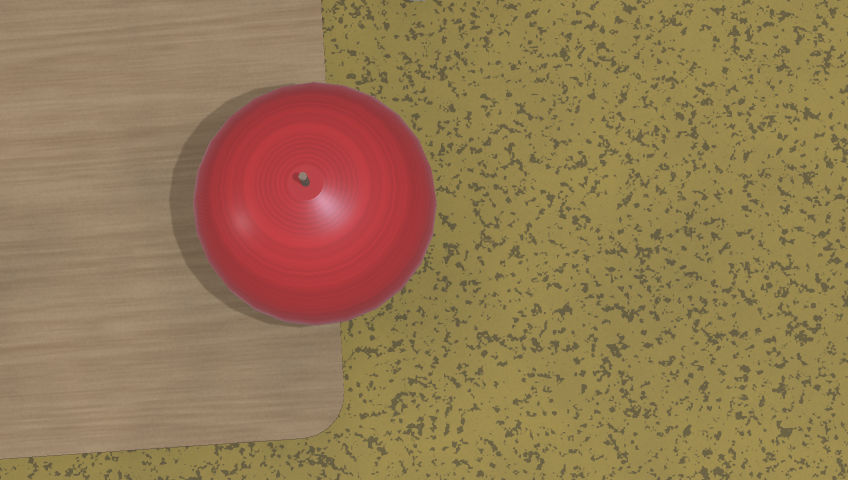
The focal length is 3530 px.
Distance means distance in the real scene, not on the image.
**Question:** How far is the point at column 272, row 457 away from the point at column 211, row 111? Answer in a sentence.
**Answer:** A straight line from the point at column 272, row 457 to the point at column 211, row 111 would be 4.5 in long.

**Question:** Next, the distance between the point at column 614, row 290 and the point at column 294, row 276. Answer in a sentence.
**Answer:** Taking depth into account, the point at column 614, row 290 and the point at column 294, row 276 are 4.5 in apart.

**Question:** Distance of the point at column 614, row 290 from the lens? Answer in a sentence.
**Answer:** The point at column 614, row 290 is at a depth of 43.9 in.

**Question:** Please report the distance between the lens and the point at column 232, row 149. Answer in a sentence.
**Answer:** From the viewpoint of this photo, the point at column 232, row 149 is 42.0 in away.

